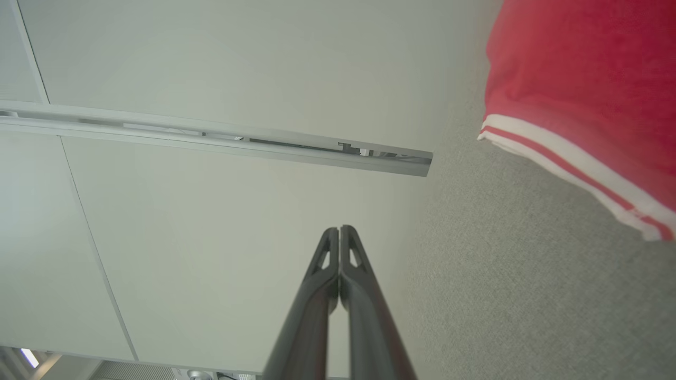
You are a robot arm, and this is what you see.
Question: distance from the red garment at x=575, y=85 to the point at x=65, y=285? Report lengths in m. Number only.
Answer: 1.377

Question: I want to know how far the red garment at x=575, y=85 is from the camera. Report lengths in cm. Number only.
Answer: 11.5

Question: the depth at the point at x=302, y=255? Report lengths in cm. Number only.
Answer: 84.7

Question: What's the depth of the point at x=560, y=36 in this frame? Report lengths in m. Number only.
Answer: 0.118

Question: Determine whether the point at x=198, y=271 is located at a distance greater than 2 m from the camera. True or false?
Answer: False.

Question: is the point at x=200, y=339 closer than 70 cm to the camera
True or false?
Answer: False.

